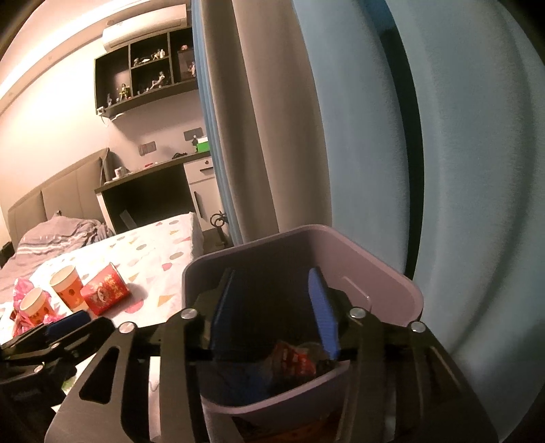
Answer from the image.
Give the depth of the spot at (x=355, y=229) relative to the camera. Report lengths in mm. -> It's about 267 mm away.
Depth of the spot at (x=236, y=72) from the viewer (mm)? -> Depth: 338 mm.
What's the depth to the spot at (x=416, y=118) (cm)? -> It's 14.1 cm away.
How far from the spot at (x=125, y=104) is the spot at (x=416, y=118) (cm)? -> Looks like 196.7 cm.
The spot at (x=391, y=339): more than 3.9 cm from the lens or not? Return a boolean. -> True
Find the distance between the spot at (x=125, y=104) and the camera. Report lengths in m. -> Its depth is about 1.233 m.
